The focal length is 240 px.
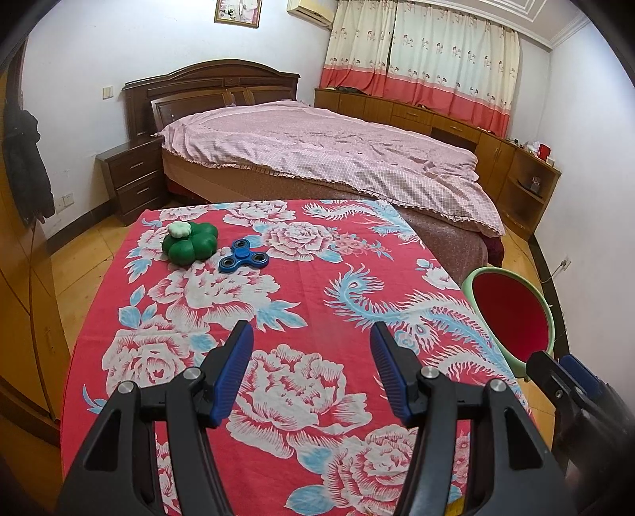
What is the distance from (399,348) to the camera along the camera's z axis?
3.66 inches

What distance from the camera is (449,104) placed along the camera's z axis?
7.413ft

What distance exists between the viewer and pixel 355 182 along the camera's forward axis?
83.0cm

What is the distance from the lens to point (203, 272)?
0.319m

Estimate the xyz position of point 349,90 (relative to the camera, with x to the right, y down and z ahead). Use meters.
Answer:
(0.465, -2.290, 2.633)

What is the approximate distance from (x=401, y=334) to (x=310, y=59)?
138.50 inches

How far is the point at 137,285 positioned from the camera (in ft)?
0.931

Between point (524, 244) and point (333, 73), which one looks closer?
point (524, 244)

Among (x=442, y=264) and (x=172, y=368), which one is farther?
(x=442, y=264)

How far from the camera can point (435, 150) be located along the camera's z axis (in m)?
1.412

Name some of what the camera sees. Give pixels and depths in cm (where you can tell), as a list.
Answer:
- pink cover [318, 159]: 92.0 cm
- dark coat [24, 159]
- red floral tablecloth [318, 286]: 32.2 cm
- green clover-shaped toy [191, 242]: 32.7 cm
- blue fidget spinner [243, 258]: 33.8 cm
- bin [512, 314]: 41.6 cm

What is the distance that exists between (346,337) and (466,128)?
305.4 cm

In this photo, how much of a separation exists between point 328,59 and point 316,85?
0.467 meters

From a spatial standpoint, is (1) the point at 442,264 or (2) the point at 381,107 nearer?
(1) the point at 442,264

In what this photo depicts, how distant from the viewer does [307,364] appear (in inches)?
9.26

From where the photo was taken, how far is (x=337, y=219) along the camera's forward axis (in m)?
0.458

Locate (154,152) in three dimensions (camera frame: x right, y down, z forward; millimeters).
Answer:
(-1050, -727, 1232)

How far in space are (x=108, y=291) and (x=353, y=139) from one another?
1427 millimetres
